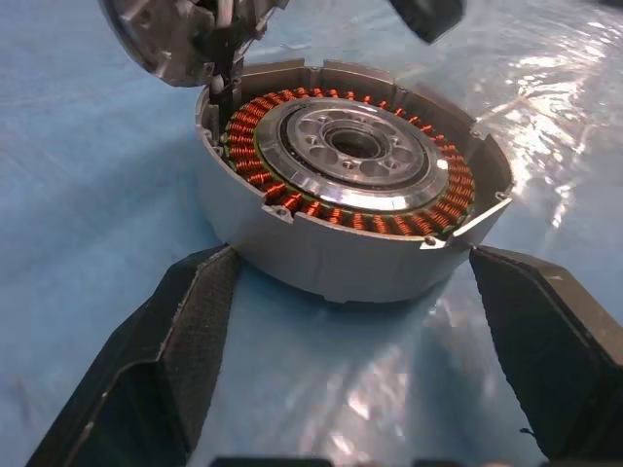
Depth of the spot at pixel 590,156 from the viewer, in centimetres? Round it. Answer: 21 centimetres
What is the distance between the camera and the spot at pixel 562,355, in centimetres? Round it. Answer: 7 centimetres
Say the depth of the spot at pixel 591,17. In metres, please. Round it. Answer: 0.47 metres
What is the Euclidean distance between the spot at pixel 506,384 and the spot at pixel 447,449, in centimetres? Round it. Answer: 3 centimetres
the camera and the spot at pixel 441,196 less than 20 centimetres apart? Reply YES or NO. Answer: YES
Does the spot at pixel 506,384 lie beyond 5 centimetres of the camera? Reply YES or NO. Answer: YES
